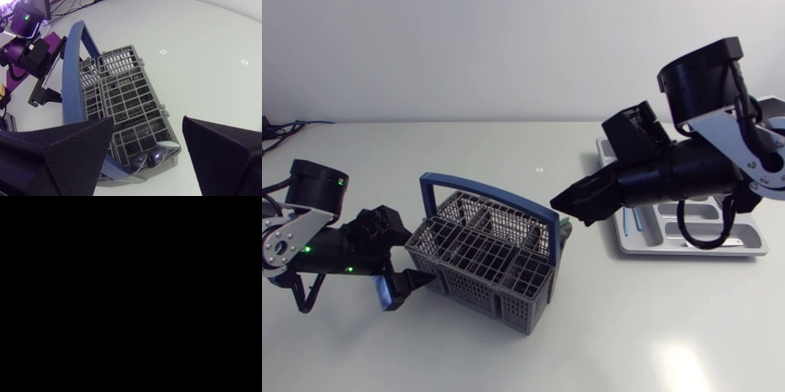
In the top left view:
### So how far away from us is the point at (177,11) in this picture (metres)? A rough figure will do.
0.55 metres from the camera.

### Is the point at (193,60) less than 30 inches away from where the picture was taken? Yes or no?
Yes

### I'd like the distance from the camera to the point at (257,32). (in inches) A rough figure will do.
15 inches from the camera.

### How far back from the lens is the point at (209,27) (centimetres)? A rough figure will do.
It's about 45 centimetres away.

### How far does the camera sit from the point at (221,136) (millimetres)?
It's about 62 millimetres away.

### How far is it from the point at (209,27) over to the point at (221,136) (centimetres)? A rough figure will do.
roughly 51 centimetres

